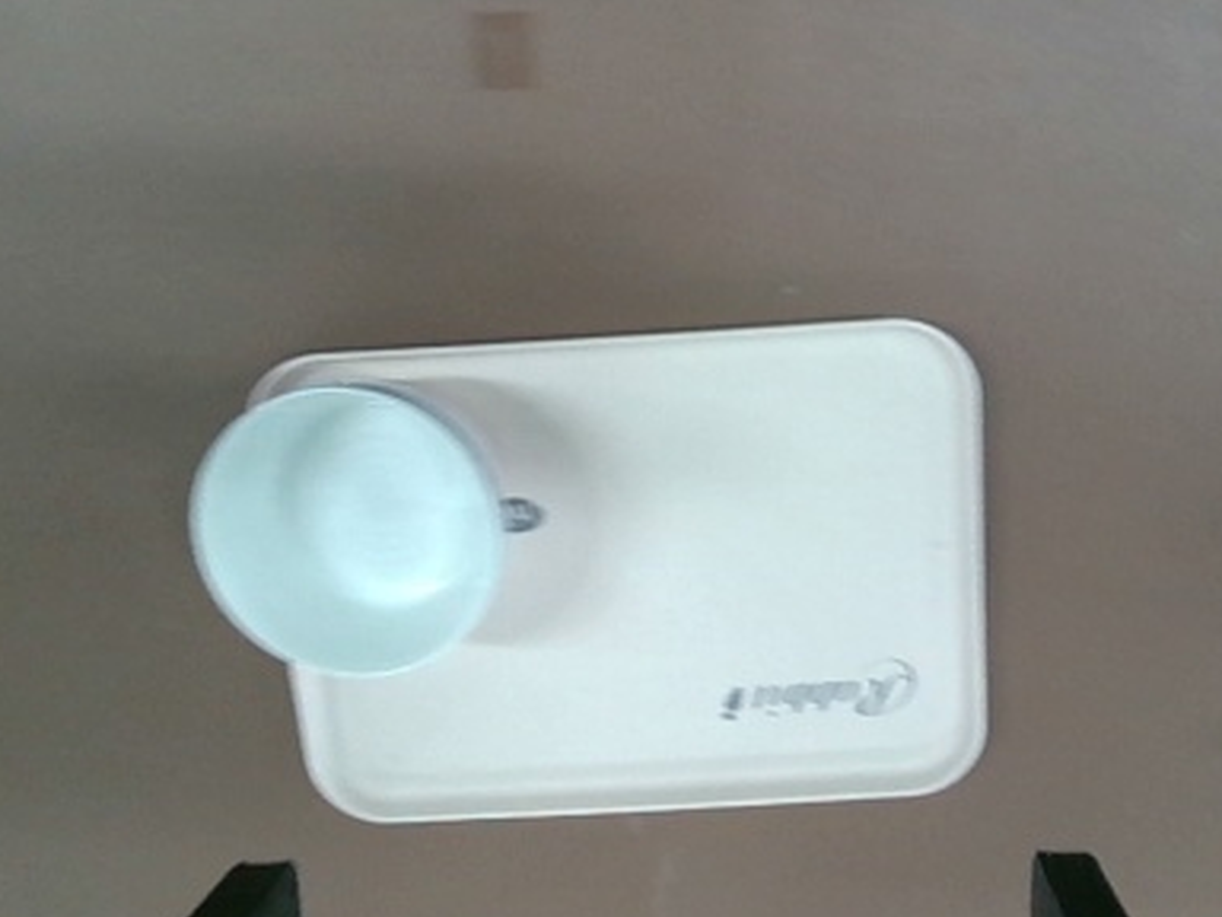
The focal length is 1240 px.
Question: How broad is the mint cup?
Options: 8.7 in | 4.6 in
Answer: 4.6 in

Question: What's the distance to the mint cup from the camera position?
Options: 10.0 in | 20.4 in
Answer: 20.4 in

